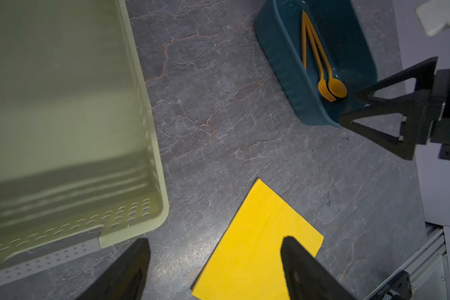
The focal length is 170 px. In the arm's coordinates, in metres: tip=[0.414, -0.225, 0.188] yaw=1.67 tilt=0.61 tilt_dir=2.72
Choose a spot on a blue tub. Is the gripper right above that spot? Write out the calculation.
Blue tub: at (332, 15)
Going straight down, the gripper lands at: (171, 194)
Gap right in the picture ≈ 0.290 m
Gap up in the picture ≈ 0.304 m
Picture right, in the arm's axes = (cos(yaw), sin(yaw)) = (cos(1.67), sin(1.67)) = (-0.099, 0.995)
Picture up, in the arm's axes = (-sin(yaw), cos(yaw)) = (-0.995, -0.099)
Move = gap right × picture right + gap up × picture up = 0.290 × (-0.099, 0.995) + 0.304 × (-0.995, -0.099) = (-0.331, 0.258) m
Goal = tip + move = (0.414, -0.225) + (-0.331, 0.258) = (0.083, 0.033) m
Length of the move = √((-0.331)² + 0.258²) = 0.420 m
Lined up (within 0.02 m)? 0.420 ≥ 0.02, so no
